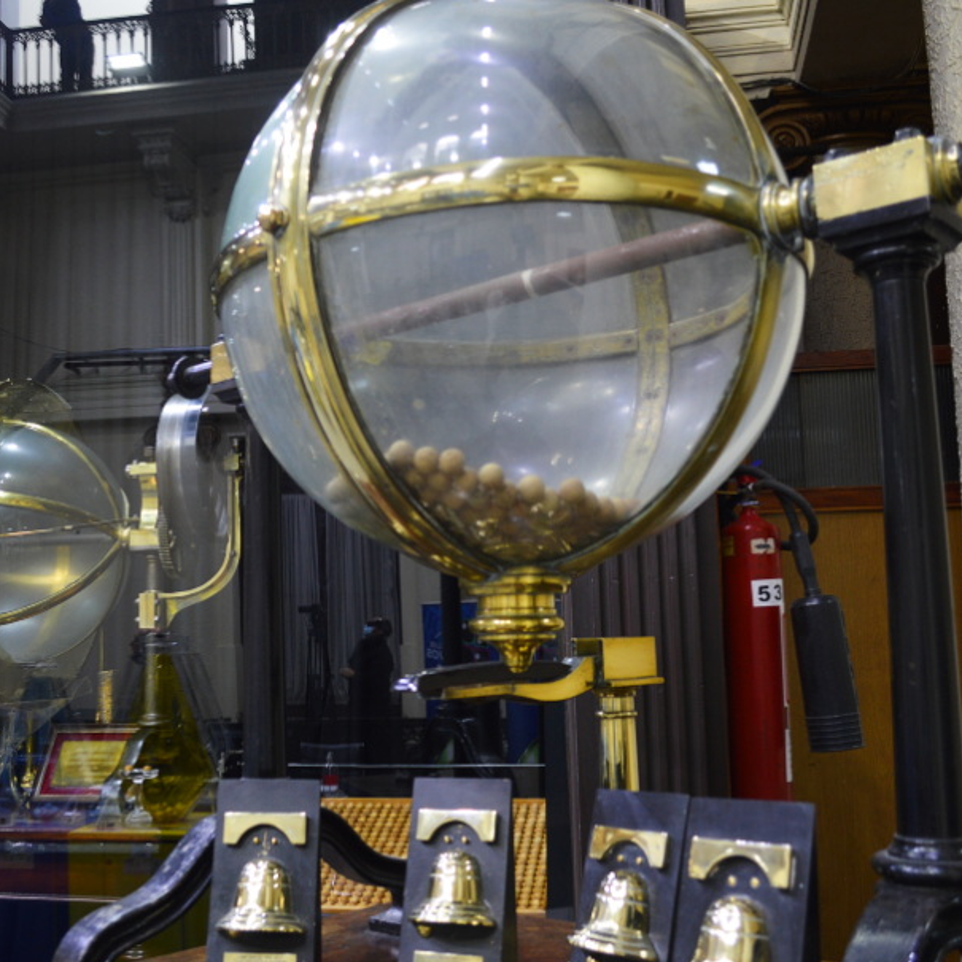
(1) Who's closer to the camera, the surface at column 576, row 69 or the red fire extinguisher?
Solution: The surface at column 576, row 69
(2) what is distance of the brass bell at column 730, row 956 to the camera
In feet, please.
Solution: ~3.7ft
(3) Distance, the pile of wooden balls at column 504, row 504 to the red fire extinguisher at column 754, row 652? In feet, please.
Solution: ~5.5ft
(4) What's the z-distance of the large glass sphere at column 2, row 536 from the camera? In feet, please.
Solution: ~8.9ft
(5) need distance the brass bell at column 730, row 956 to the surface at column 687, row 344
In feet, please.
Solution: ~1.7ft
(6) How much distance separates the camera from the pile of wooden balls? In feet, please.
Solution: ~3.8ft
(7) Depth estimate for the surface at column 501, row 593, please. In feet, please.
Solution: ~4.0ft
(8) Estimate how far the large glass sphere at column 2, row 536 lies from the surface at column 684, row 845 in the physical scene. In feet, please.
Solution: ~6.1ft
